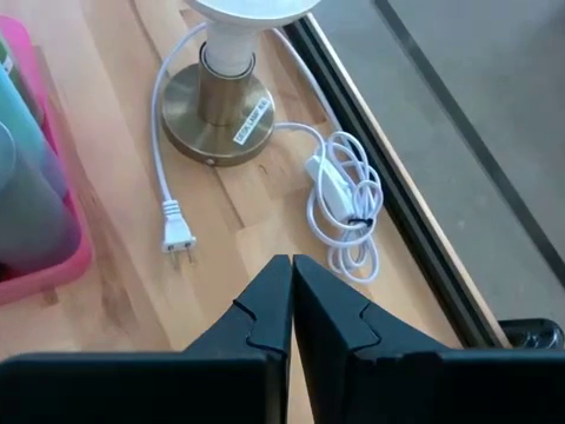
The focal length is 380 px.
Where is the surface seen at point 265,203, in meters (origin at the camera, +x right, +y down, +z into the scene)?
(-0.015, -0.008, 0.324)

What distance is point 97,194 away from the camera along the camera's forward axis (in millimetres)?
291

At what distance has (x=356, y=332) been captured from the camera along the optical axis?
6.4 cm

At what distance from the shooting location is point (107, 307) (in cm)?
26.5

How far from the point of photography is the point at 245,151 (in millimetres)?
318

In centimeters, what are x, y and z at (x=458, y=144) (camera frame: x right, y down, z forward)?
(71.3, -27.5, 158.7)

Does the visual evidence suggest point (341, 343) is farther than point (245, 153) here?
No

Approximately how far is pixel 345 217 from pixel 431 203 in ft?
4.112

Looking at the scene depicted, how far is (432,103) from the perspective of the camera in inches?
64.43

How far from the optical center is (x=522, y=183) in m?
1.595

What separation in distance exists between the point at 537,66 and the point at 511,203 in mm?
810

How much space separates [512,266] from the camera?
144.1 cm

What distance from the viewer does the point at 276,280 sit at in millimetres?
85

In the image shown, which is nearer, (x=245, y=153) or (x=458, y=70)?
(x=245, y=153)

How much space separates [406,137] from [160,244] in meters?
1.412

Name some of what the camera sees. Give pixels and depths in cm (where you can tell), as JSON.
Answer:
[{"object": "ball-topped lamp", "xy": [218, 108], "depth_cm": 29.8}, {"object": "white power cord", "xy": [340, 201]}]

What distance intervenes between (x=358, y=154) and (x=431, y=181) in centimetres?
124.4

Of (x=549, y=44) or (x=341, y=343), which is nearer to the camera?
(x=341, y=343)
